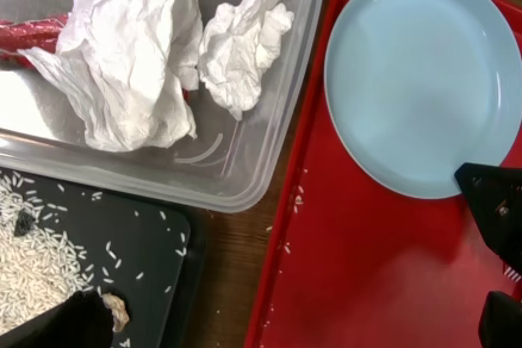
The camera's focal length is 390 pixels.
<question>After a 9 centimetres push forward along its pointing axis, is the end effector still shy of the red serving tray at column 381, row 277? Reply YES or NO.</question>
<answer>YES</answer>
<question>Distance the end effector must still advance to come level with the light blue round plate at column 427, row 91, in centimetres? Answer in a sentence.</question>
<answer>Along where the gripper points, the separation between its tips and the light blue round plate at column 427, row 91 is 25.6 centimetres.</answer>
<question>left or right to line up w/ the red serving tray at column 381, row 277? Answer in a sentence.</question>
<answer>The red serving tray at column 381, row 277 is positioned to the gripper's right.</answer>
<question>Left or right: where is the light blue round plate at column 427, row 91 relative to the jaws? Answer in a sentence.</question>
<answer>To reach the light blue round plate at column 427, row 91, the hand has to go right.</answer>
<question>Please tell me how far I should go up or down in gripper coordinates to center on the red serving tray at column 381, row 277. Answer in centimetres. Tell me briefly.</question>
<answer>Go 14.5 centimetres down.</answer>
